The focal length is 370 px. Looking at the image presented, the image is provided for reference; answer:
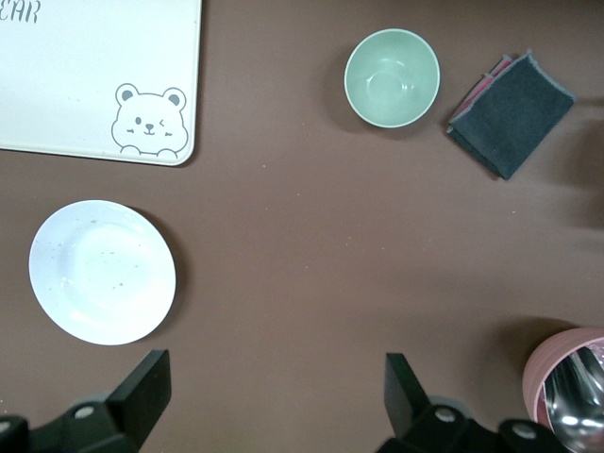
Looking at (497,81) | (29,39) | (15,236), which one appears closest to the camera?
(497,81)

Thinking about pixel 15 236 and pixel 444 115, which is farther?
pixel 15 236

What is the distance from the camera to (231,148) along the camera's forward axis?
0.539 meters

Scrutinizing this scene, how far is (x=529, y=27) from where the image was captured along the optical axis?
0.492 metres

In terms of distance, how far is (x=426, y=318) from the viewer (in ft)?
1.852

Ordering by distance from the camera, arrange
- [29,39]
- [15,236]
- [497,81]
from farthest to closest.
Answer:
[15,236]
[29,39]
[497,81]

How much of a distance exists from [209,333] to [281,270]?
0.521 feet

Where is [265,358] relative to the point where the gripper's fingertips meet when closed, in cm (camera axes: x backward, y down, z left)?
(-42.5, 15.0, 5.2)

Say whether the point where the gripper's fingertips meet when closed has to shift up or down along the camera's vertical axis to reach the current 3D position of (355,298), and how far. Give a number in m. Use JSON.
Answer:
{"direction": "down", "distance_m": 0.050}

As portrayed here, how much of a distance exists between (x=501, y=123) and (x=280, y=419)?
22.32 inches

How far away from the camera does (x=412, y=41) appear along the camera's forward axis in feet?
1.504

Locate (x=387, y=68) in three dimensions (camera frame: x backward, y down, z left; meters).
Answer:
(-0.494, -0.217, -0.112)

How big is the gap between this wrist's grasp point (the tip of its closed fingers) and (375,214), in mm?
405

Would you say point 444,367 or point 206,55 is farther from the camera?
point 444,367

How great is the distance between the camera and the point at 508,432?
0.316 ft

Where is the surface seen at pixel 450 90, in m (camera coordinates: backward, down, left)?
(-0.510, -0.194, -0.205)

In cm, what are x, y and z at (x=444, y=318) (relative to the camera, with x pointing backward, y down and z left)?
(-56.3, 14.0, -21.7)

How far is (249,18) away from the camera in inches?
20.03

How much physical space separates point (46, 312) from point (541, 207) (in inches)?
31.17

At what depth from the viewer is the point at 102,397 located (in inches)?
24.19

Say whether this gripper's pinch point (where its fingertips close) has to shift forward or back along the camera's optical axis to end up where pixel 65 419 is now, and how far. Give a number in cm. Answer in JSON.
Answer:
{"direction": "back", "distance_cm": 6.4}

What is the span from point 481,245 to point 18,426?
56.2cm

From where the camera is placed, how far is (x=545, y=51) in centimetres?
49.6

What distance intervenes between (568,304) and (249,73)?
0.587 metres

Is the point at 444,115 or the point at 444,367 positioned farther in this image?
the point at 444,367

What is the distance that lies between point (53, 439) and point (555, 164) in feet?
2.025

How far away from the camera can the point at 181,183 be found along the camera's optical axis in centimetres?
55.1
